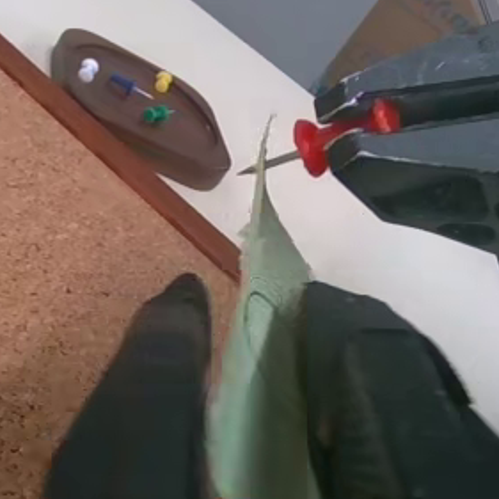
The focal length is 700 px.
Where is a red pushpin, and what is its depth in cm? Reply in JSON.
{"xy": [309, 148], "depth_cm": 9.1}
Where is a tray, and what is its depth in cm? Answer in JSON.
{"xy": [198, 151], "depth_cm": 32.9}
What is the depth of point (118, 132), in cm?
29.7
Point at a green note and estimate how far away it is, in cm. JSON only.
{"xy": [269, 403], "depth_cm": 8.3}
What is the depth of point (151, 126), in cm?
31.9
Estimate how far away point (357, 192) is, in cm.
9.6
